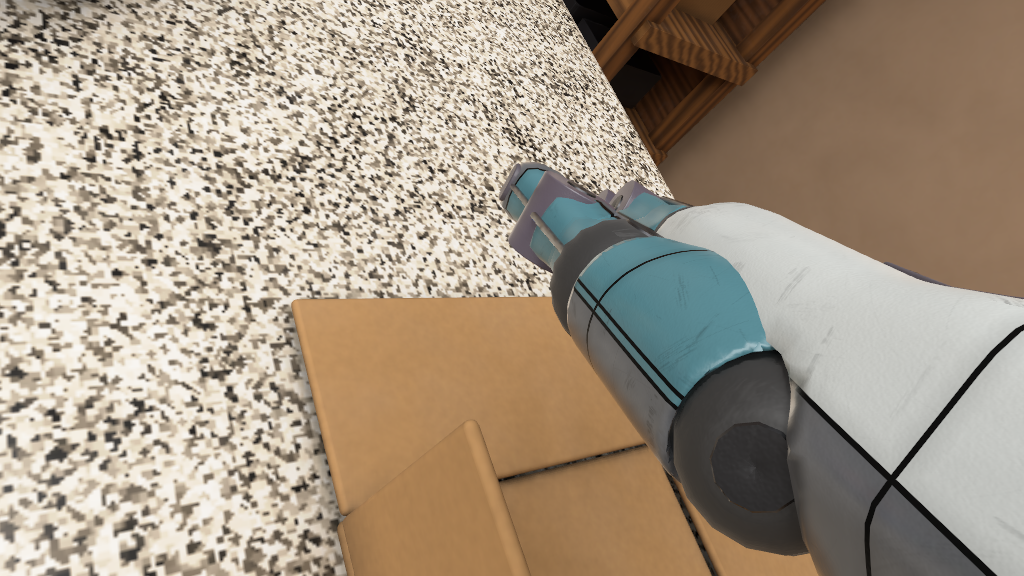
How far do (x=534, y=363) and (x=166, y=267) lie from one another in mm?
205

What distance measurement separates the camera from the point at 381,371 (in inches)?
12.90

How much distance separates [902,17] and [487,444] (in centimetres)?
224.8

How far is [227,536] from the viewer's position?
259 millimetres

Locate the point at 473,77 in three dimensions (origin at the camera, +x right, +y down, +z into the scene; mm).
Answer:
(-33, -182, 559)

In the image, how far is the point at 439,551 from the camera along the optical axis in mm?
221

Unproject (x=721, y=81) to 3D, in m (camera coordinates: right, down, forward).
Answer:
(0.698, -0.688, 2.151)

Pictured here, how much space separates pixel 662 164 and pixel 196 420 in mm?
2585

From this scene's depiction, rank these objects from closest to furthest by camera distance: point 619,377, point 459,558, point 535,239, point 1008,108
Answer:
point 619,377 < point 535,239 < point 459,558 < point 1008,108

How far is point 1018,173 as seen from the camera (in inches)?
69.74

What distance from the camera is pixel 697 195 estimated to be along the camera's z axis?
2552mm

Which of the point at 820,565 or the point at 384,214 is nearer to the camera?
the point at 820,565

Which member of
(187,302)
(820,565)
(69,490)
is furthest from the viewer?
(187,302)

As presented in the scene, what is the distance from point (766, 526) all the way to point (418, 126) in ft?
1.410

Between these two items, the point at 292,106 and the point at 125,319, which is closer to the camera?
the point at 125,319

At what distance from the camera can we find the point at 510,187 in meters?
0.205

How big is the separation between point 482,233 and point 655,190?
0.251 metres

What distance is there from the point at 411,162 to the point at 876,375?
1.314 ft

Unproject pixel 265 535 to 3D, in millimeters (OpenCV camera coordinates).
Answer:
(-102, 102, 267)

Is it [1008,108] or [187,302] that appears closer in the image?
[187,302]

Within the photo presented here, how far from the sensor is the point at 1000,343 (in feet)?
0.232

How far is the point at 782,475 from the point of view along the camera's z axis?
0.283 ft

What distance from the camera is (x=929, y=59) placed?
193.6 cm
